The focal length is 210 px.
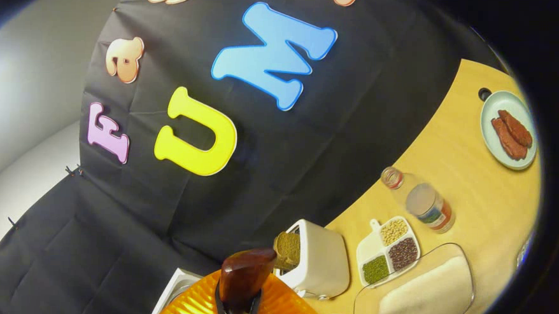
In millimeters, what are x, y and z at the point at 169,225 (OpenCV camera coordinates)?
(-506, 363, 809)

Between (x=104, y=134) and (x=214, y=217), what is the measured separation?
70.8cm

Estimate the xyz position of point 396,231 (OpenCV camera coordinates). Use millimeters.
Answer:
(285, 180, 396)

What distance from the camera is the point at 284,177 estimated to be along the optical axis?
69.1cm

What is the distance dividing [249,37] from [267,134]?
1.186ft

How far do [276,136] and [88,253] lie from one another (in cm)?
135.8

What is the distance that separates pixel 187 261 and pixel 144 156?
2.015 ft

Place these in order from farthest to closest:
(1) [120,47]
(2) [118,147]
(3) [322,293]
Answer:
(2) [118,147]
(1) [120,47]
(3) [322,293]

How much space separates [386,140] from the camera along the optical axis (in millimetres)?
583

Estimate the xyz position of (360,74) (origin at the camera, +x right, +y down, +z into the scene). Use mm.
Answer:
(246, -275, 519)

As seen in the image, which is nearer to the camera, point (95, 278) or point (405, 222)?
point (405, 222)

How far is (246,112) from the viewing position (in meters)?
0.63

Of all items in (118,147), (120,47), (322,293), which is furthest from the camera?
(118,147)

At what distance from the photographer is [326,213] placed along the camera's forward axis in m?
0.72

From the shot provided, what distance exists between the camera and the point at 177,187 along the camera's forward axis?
2.477 ft

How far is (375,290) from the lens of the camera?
331mm

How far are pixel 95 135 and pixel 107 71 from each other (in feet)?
1.25

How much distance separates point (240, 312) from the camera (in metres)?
0.09

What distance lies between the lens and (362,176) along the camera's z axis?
646mm

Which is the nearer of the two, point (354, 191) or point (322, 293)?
point (322, 293)

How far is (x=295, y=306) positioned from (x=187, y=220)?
2.841 ft

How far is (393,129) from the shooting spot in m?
0.56
